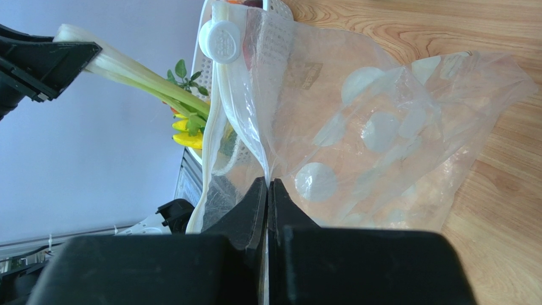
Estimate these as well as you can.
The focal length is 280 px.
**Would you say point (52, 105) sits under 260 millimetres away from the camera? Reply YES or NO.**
NO

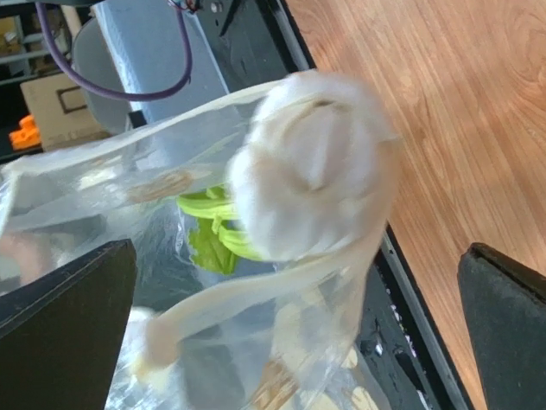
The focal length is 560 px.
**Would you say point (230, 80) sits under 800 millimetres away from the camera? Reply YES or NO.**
YES

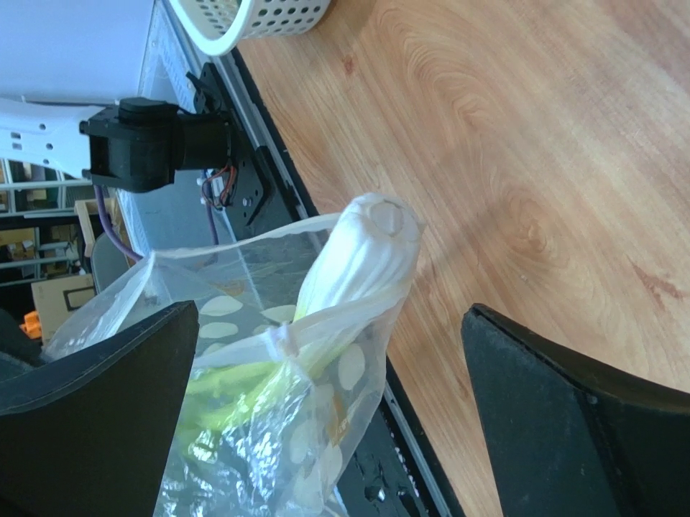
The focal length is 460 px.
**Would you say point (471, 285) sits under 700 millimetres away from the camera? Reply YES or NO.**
YES

